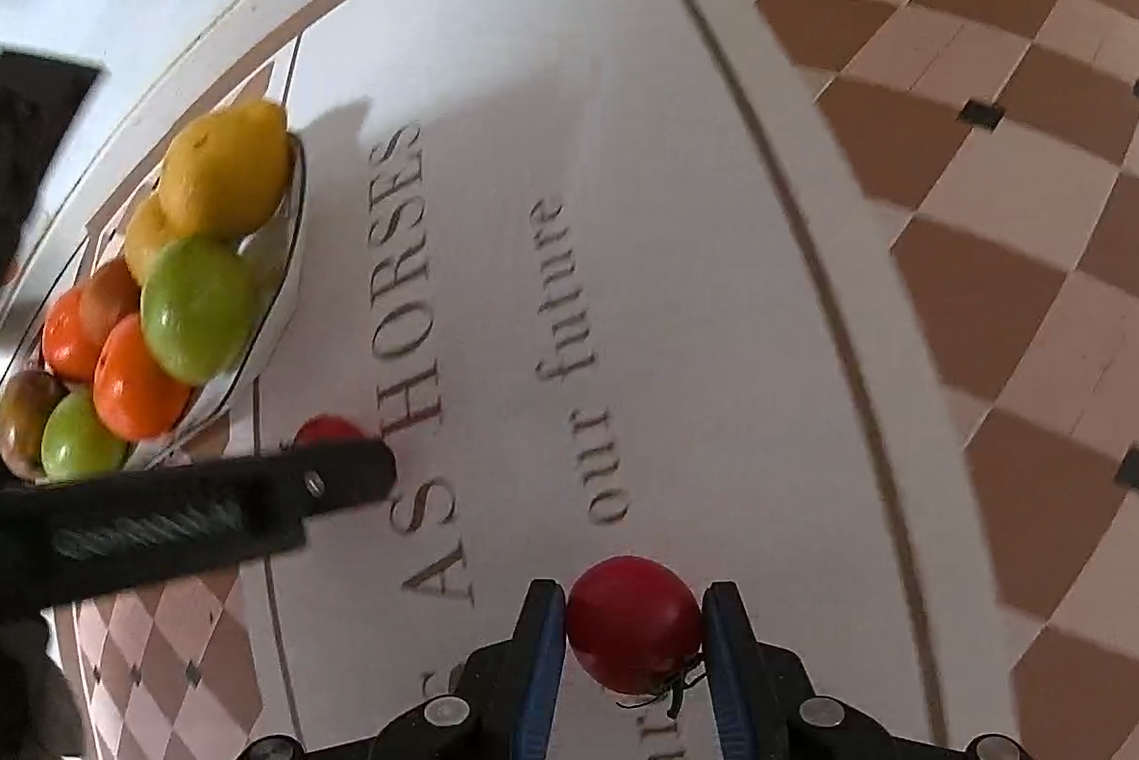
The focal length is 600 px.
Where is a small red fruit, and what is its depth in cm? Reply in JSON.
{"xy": [632, 620], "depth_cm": 11.1}
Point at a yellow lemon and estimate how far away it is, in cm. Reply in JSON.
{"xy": [227, 164], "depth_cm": 17.4}
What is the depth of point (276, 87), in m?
0.28
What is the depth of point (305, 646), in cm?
19.5
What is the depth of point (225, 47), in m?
0.29
